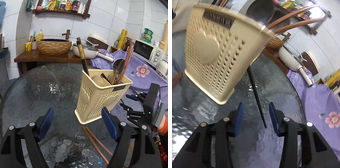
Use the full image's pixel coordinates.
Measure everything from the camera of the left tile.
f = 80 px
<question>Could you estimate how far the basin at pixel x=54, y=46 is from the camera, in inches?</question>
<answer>24.5 in</answer>
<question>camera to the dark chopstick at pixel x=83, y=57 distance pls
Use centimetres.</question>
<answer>16.3 cm</answer>
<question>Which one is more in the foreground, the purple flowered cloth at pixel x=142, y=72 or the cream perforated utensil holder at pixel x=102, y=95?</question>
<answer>The cream perforated utensil holder</answer>
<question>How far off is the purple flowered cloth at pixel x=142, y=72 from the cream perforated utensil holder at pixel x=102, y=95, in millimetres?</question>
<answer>805 mm</answer>
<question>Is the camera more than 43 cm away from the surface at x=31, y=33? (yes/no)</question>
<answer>Yes</answer>
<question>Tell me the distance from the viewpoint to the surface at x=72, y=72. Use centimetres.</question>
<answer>50.4 cm</answer>
